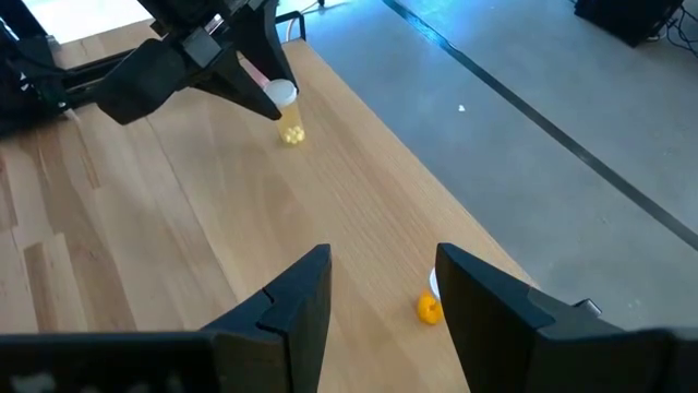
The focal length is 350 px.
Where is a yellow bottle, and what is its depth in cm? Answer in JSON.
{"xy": [279, 88], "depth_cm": 29.1}
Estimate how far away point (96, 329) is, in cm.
37.9
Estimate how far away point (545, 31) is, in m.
2.12
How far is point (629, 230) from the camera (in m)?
1.42
